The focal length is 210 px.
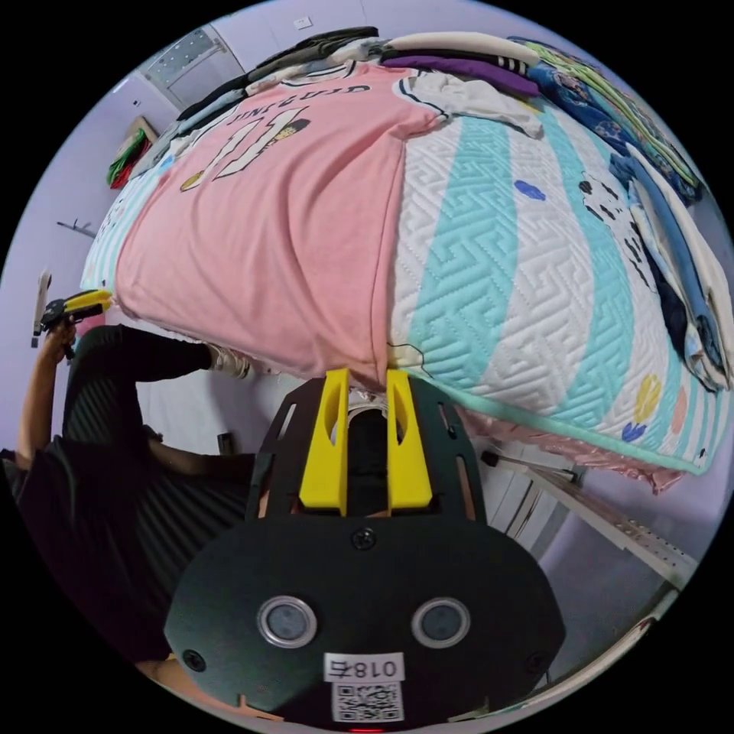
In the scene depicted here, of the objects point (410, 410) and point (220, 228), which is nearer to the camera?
point (410, 410)

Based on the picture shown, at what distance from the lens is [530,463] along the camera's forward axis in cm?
47.7

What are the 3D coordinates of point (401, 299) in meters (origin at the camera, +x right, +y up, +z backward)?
(0.018, 0.041, -0.115)

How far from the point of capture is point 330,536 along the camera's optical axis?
44 millimetres

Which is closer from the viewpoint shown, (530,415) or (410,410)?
(410,410)

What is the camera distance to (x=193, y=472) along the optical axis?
0.197 m

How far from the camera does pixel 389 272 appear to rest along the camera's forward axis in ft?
0.372

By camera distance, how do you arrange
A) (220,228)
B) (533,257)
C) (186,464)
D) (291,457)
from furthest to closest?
(186,464), (220,228), (533,257), (291,457)

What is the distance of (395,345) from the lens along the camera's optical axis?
125 mm

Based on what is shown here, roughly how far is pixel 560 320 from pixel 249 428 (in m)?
0.740

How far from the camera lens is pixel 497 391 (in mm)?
120

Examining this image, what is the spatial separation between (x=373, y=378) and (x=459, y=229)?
0.107 meters

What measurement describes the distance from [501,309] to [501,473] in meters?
0.588

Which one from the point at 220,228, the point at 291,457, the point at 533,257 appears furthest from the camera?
the point at 220,228

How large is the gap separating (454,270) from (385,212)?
0.055 meters

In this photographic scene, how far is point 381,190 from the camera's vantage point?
11.0 cm

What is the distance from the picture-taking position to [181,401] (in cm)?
64.2

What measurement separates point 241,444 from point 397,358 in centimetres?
69.0

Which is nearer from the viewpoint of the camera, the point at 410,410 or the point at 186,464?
the point at 410,410

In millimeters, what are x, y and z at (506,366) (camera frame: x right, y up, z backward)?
(79, 4, -109)

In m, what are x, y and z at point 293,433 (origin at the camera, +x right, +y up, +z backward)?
(-0.030, -0.023, -0.079)

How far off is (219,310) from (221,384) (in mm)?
614

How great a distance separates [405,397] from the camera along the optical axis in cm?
9.7
